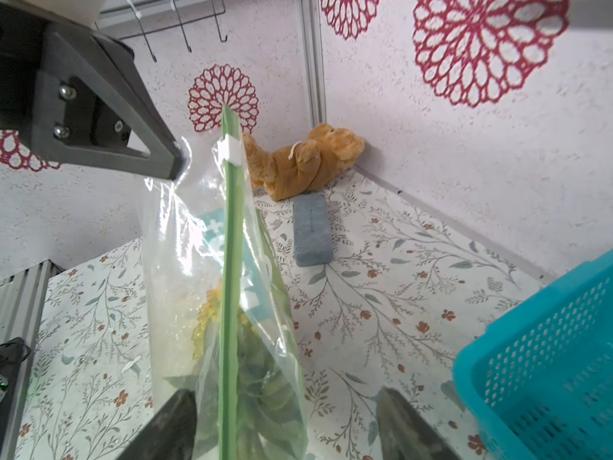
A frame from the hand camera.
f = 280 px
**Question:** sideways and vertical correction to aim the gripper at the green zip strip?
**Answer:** Go 3 centimeters to the left and 8 centimeters up.

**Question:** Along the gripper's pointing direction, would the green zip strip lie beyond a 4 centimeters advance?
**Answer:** Yes

